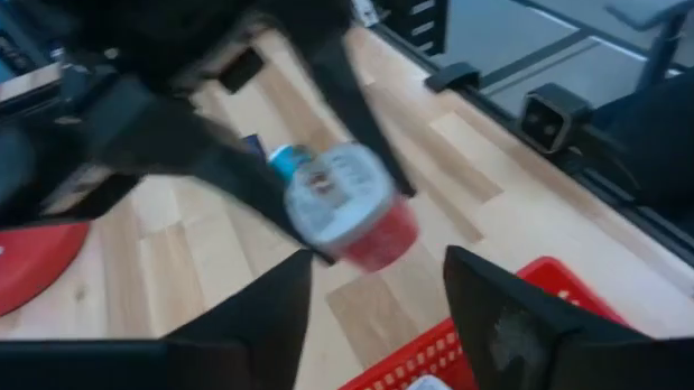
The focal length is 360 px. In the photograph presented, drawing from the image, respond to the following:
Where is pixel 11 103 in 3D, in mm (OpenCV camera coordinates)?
(-500, -136, 540)

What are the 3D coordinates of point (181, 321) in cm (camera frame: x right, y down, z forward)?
(-13.3, 10.1, 29.0)

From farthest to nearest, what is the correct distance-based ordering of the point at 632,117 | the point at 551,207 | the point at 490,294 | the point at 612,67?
the point at 612,67
the point at 632,117
the point at 551,207
the point at 490,294

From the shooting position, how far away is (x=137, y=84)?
0.108 meters

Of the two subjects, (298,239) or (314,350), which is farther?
(314,350)

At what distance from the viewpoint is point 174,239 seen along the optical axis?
0.343 m

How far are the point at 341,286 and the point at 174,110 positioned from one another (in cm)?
20.9

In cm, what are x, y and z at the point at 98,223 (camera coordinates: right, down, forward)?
(-25.6, 3.0, 37.2)

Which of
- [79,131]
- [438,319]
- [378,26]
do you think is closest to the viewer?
[79,131]

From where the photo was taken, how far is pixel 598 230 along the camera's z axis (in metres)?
0.277

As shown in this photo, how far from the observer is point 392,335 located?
255mm

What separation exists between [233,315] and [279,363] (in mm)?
15

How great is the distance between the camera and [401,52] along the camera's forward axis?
18.70 inches

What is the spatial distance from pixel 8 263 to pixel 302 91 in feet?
1.118

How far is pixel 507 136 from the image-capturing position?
353 millimetres

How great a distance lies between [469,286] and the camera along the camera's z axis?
88mm

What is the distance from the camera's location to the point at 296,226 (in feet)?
0.378

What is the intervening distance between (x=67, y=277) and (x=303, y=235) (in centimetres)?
33.9

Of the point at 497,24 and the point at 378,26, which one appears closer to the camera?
the point at 378,26

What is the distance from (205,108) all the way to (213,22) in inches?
15.03

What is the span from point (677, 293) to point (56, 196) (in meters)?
0.348

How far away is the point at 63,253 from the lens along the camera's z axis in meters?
0.339
